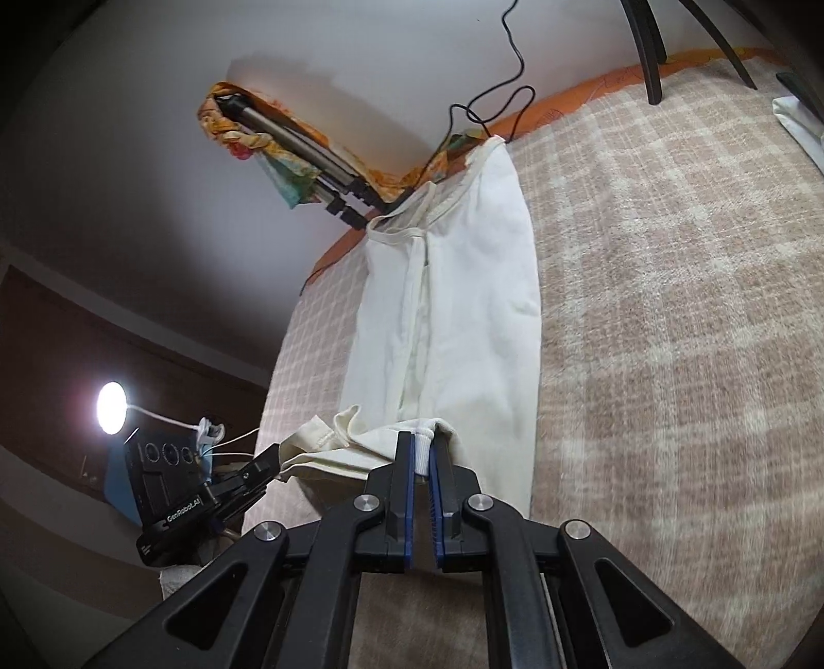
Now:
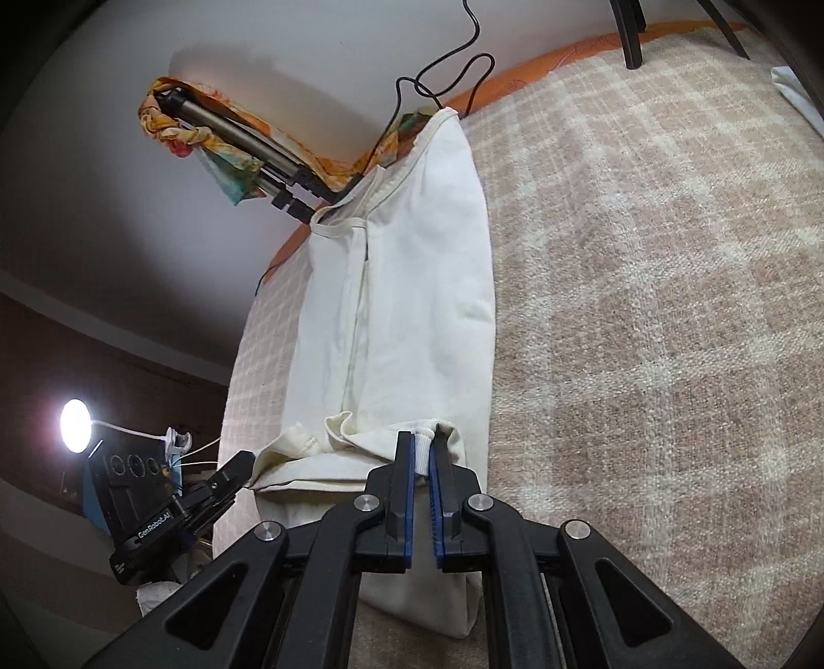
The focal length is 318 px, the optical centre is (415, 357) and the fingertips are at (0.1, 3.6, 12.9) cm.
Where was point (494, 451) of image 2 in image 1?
[541, 414]
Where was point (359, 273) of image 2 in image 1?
[419, 276]
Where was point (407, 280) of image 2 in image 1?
[465, 284]
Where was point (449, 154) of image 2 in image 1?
[500, 177]
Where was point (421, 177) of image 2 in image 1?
[475, 196]
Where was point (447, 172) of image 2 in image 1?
[498, 193]
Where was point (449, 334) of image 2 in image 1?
[505, 326]
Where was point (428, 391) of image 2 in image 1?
[487, 370]
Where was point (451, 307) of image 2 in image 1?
[506, 305]
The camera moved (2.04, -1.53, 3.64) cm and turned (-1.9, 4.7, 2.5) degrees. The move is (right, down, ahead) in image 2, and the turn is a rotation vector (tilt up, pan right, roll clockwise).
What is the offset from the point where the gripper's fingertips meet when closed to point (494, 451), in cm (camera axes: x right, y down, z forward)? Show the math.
Same point in image 1: (541, 414)
Lens distortion: small
With the camera's turn undone = (541, 414) rotated by (1.9, -4.7, -2.5) degrees = (513, 397)
Shift in y = 397 − 451 = -54 px
Pixels from centre = 397 − 357 = 40 px
Depth = (focal length × move down − pixels from centre × move ahead) ÷ shift = (318 × (-1.53) − 40 × 3.64) ÷ (-54) = (-486.54 − 145.6) ÷ (-54) = -632.14 ÷ (-54) = 11.7 cm
Right of the camera ≈ 3.1 cm
Down from the camera ≈ 3.7 cm
Offset = (right, down, depth) − fingertips = (3.1, 3.7, 11.7) − (0.1, 3.6, 12.9) = (3.0, 0.1, -1.2) cm
Would the fingertips close on that exact spot? maybe
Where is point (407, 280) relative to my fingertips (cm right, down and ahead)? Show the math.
Same point in image 1: (465, 284)
Lens distortion: too large to triangulate
Depth by eye ≈ 18.9 cm
Right of the camera = (x − centre x) × depth ÷ focal length = (407 − 415) × 18.9 ÷ 318 = -0.5 cm
Down from the camera = (y − centre y) × depth ÷ focal length = (280 − 357) × 18.9 ÷ 318 = -4.6 cm
Offset = (right, down, depth) − fingertips = (-0.5, -4.6, 18.9) − (0.1, 3.6, 12.9) = (-0.6, -8.2, 6.0) cm
Would the fingertips close on that exact spot? no
